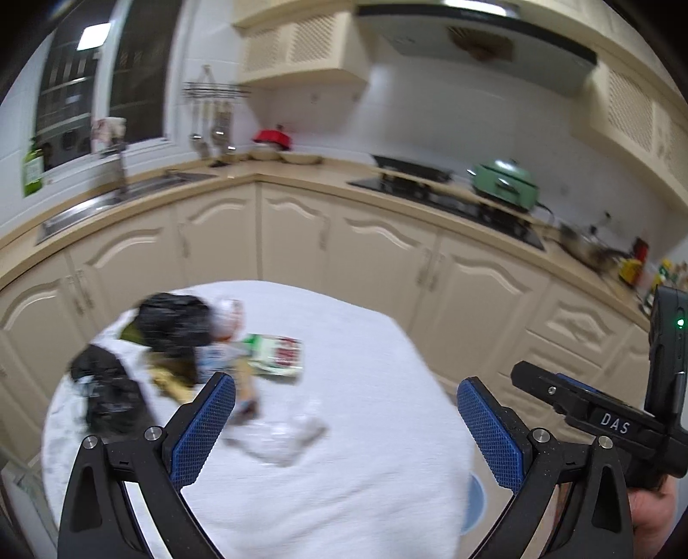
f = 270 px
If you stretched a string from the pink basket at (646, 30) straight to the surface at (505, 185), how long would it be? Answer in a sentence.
This image doesn't seem to have a pink basket in it.
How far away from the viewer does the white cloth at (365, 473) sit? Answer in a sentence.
It's 10.3 in away.
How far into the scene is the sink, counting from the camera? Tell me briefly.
Somewhere near 36.3 in.
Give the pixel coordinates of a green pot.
(505, 180)
